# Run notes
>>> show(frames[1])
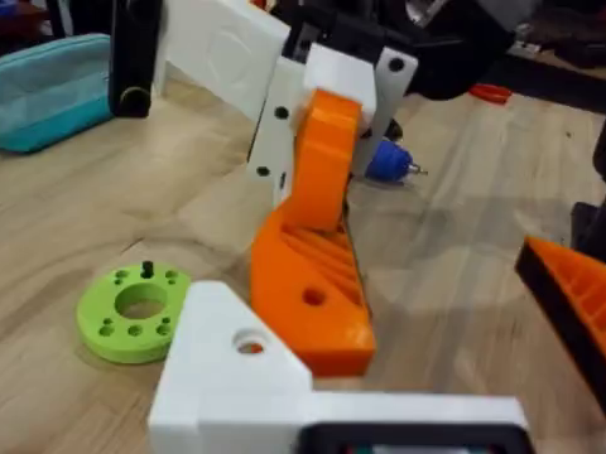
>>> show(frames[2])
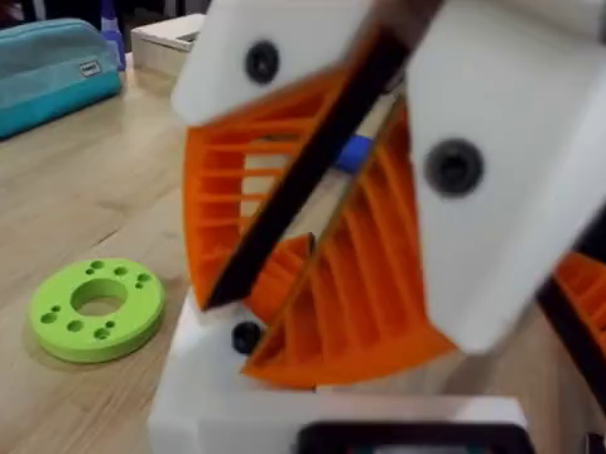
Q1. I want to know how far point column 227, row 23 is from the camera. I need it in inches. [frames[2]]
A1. 5.0 inches

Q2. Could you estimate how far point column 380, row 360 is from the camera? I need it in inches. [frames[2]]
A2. 4.7 inches

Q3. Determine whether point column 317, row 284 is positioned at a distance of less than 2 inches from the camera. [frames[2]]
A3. no

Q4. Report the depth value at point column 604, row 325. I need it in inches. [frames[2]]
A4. 6.8 inches

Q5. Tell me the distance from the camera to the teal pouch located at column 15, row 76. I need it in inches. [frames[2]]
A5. 21.0 inches

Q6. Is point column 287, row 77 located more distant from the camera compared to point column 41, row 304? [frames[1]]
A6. no

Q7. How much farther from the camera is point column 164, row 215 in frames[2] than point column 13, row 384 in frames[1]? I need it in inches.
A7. 5.9 inches

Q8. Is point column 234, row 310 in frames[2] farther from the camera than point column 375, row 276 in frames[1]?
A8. no

